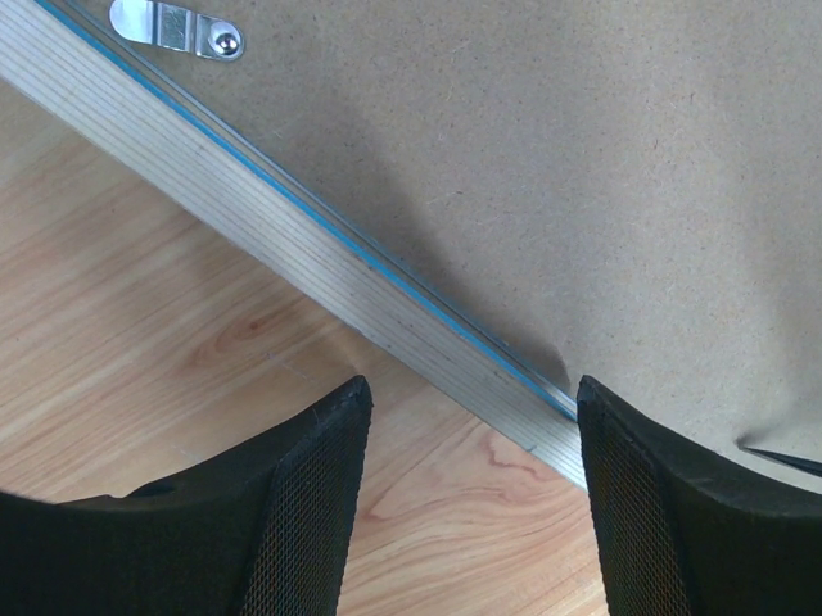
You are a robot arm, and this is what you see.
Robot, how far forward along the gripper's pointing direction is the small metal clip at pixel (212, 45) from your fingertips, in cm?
~3.5 centimeters
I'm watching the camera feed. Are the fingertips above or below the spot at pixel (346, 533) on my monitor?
Above
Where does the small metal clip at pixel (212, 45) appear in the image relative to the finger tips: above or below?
Above
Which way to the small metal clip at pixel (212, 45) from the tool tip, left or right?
Left
